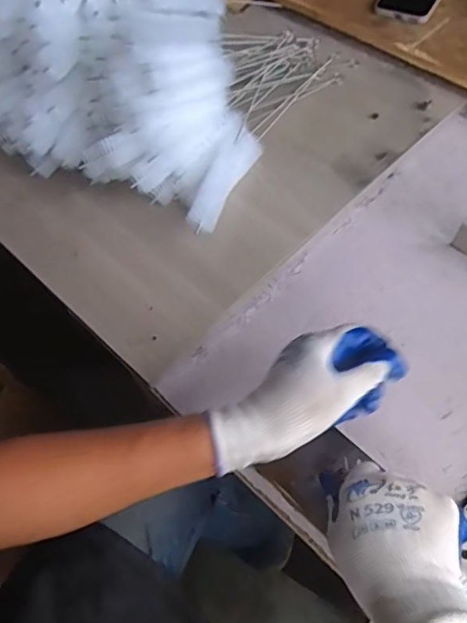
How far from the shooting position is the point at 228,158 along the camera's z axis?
63.7cm

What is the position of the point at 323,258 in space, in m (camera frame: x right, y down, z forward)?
(0.103, -0.060, 0.620)

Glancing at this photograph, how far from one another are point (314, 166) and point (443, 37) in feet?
0.911

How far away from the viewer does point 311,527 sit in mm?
470

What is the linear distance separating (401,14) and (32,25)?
505 millimetres

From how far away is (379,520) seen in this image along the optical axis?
0.367 m

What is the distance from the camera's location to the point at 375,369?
41.2 centimetres

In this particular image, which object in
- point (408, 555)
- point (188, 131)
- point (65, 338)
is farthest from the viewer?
point (65, 338)

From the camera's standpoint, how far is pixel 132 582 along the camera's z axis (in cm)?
50.6

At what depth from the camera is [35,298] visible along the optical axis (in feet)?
4.638

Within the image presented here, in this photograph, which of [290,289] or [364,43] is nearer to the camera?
[290,289]

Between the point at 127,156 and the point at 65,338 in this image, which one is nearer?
the point at 127,156

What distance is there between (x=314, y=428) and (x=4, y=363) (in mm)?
1257

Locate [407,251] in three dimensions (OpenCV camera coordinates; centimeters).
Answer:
(20.0, -6.8, 61.7)

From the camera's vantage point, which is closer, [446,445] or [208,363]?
[446,445]

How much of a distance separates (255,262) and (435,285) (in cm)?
19.8

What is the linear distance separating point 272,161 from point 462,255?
254 millimetres

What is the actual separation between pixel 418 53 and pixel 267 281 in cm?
40.2

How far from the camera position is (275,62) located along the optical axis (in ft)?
2.459

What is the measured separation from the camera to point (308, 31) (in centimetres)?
82.8

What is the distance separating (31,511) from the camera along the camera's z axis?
0.372 meters

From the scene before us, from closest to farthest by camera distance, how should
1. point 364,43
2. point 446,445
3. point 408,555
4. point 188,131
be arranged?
point 408,555, point 446,445, point 188,131, point 364,43

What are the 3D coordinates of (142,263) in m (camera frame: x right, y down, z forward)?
(-0.103, -0.053, 0.608)
